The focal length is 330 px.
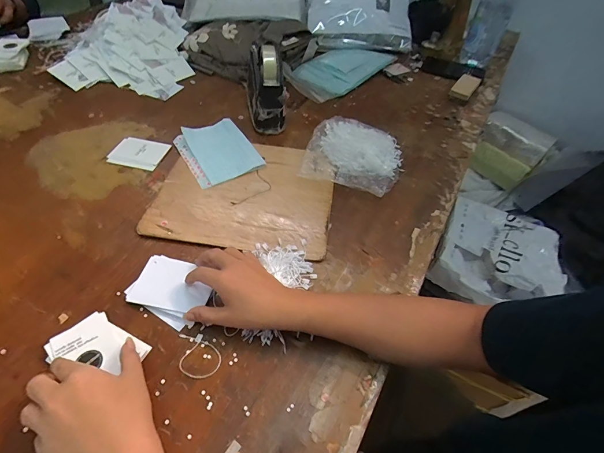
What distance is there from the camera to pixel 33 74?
747 millimetres

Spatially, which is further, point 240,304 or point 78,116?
point 78,116

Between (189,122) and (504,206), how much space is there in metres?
1.013

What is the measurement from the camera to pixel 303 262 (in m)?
0.474

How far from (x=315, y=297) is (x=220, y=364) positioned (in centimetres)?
13.6

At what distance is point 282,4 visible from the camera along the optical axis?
950mm

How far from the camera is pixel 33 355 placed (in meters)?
0.383

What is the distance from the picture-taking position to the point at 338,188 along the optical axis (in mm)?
559

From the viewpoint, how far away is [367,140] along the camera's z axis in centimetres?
62.3

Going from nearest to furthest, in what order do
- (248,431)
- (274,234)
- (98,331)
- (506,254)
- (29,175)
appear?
1. (248,431)
2. (98,331)
3. (274,234)
4. (29,175)
5. (506,254)

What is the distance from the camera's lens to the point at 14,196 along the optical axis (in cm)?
52.4

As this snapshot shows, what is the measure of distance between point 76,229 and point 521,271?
2.963 feet

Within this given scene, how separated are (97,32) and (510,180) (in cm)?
131.2

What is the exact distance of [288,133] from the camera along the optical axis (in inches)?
26.46

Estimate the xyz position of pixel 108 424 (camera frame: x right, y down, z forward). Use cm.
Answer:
(-16.1, 16.5, 27.3)

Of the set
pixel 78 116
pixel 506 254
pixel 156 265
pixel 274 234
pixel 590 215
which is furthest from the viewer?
pixel 590 215

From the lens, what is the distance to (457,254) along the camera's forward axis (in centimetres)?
82.5

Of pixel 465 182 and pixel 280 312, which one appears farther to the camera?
pixel 465 182

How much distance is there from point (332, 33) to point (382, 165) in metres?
0.547

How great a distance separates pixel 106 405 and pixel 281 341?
18.8 cm

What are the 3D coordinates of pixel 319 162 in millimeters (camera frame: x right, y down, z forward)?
(31, -116, 589)

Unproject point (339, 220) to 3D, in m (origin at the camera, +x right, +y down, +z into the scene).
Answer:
(0.061, -0.010, 0.529)
